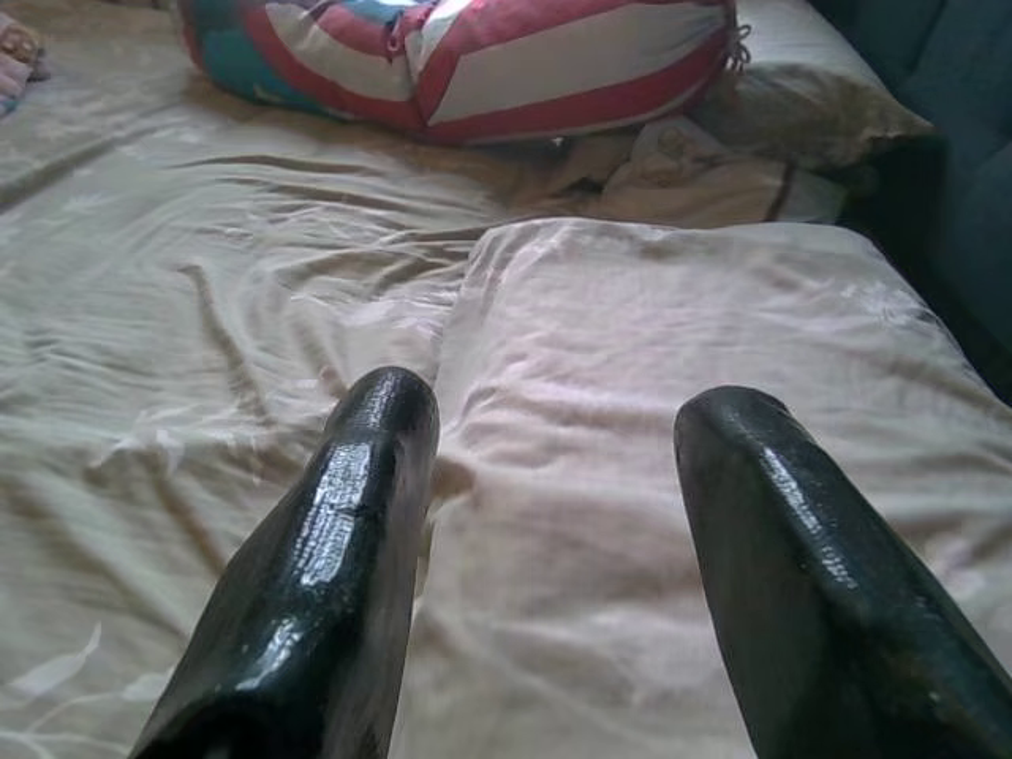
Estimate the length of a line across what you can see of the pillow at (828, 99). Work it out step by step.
True span ≈ 22.1 cm
Edge pixels: (746, 65), (915, 135)
Span in pixels = sqrt((915 - 746)^2 + (135 - 65)^2) = 183 px
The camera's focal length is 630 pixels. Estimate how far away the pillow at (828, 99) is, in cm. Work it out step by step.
Distance = focal length * true span / span in pixels = 630 * 22.1 / 183 = 76.1 cm
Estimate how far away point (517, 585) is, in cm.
29.3
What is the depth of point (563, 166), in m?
0.851
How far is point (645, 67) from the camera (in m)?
0.709
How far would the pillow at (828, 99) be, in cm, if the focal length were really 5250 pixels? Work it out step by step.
Distance = focal length * true span / span in pixels = 5250 * 22.1 / 183 = 634.0 cm
